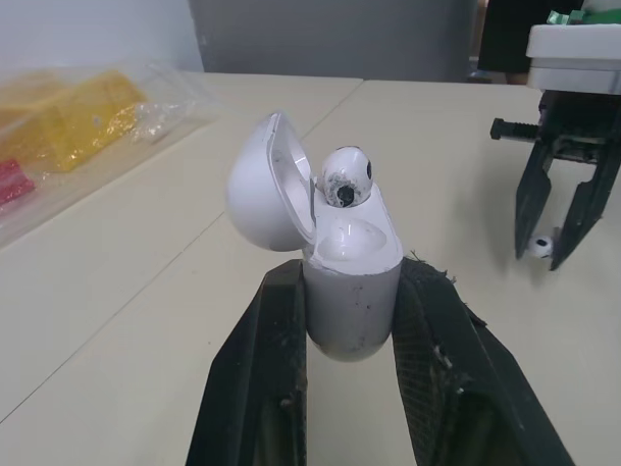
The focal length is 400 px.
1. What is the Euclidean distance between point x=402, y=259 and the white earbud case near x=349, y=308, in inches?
Approximately 0.5 in.
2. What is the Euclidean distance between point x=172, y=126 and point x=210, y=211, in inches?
Approximately 7.4 in.
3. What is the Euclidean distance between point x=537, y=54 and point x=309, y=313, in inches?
Approximately 6.5 in.
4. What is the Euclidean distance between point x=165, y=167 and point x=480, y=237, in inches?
Approximately 12.9 in.
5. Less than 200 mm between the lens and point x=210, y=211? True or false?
False.
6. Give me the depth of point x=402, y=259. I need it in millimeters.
Approximately 77 mm.
